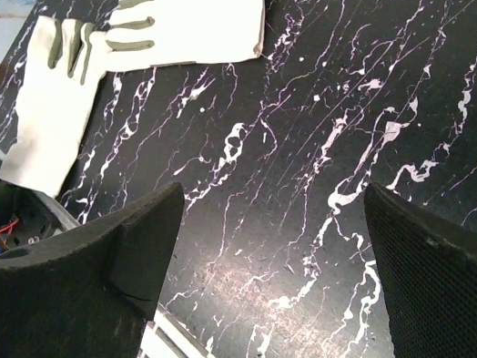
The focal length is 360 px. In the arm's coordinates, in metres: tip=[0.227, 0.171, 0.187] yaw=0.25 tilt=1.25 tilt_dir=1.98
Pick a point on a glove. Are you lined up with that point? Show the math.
Glove: at (201, 14)
Going straight down, the gripper lands at: (364, 231)
Error right in the picture: about -0.171 m
Error up in the picture: about 0.260 m
Picture right, in the arm's axes = (cos(yaw), sin(yaw)) = (cos(0.25), sin(0.25)) = (0.969, 0.247)
Picture up, in the arm's axes = (-sin(yaw), cos(yaw)) = (-0.247, 0.969)
Move = error right * picture right + error up * picture up = -0.171 * (0.969, 0.247) + 0.260 * (-0.247, 0.969) = (-0.230, 0.210) m
New position = tip + move = (0.227, 0.171) + (-0.230, 0.210) = (-0.003, 0.381) m
Distance to move = sqrt((-0.230)^2 + 0.210^2) = 0.311 m
Lined up (within 0.02 m)? 0.311 >= 0.02, so no
